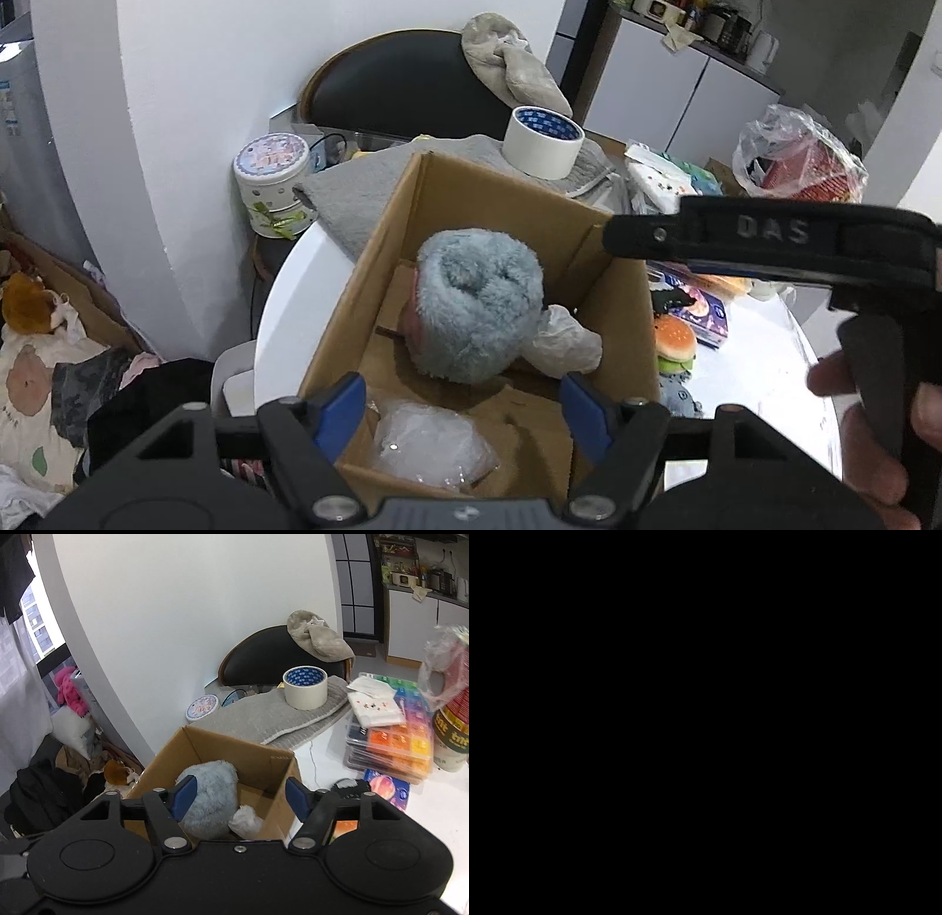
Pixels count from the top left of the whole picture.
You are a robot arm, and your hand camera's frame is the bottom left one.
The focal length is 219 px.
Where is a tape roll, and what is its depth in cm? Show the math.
Location: (304, 690)
Edges: (283, 688), (327, 688)
Apparent span = 327 - 283 = 44 px
True span ~ 8.1 cm
Depth = focal length * true span / apparent span = 219 * 8.1 / 44 = 40.3 cm
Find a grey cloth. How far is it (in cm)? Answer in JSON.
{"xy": [263, 718], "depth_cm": 39.3}
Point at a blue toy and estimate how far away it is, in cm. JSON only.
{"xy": [211, 797], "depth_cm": 22.1}
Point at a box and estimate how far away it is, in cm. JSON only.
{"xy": [257, 759], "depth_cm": 24.4}
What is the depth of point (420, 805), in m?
0.211
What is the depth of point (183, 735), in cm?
28.2
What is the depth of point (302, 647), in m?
0.711
